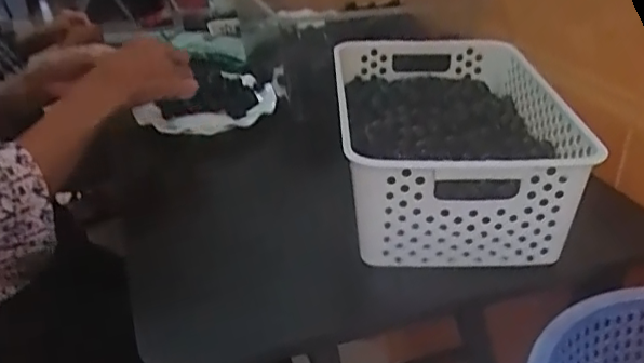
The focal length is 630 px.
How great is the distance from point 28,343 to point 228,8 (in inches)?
49.09

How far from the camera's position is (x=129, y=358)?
0.717 metres

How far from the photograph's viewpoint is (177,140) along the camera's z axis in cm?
78.8

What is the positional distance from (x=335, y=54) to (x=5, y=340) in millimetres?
487

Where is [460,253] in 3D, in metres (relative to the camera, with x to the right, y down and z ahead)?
(0.119, 0.062, 0.542)

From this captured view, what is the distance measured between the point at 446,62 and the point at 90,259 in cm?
48.6

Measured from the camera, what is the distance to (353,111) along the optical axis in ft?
2.113

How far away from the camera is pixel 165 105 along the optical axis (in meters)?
0.820

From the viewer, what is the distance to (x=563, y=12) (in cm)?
83.7

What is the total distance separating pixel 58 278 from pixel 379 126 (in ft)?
1.324

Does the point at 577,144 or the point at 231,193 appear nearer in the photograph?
the point at 577,144

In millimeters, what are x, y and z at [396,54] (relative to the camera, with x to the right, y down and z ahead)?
(90, -155, 772)

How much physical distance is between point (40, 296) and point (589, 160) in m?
0.585

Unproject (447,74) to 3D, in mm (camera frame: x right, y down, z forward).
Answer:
(154, -132, 774)

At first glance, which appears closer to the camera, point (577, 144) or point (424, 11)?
point (577, 144)

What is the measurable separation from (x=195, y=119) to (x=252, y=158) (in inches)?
3.55

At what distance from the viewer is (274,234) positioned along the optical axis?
904 millimetres

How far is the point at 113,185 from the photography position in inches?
31.73

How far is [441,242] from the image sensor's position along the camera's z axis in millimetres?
536

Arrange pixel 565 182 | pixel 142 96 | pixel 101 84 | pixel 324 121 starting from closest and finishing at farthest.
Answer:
1. pixel 565 182
2. pixel 101 84
3. pixel 142 96
4. pixel 324 121

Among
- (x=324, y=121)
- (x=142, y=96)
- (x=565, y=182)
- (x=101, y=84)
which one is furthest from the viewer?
(x=324, y=121)

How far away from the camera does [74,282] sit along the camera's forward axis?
72.0cm

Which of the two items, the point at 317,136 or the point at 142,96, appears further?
the point at 317,136
